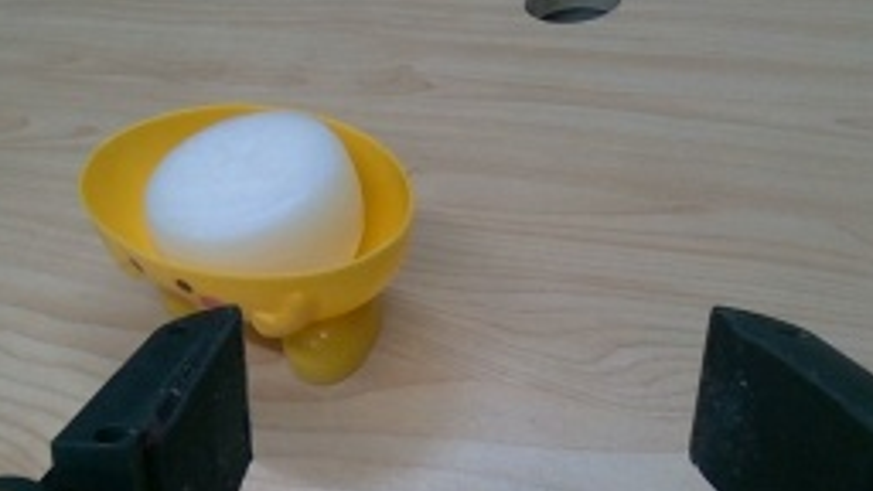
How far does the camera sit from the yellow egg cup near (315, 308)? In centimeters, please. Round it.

21 centimeters

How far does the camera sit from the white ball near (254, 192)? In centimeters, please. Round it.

22 centimeters

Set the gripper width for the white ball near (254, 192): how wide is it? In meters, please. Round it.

0.06 meters

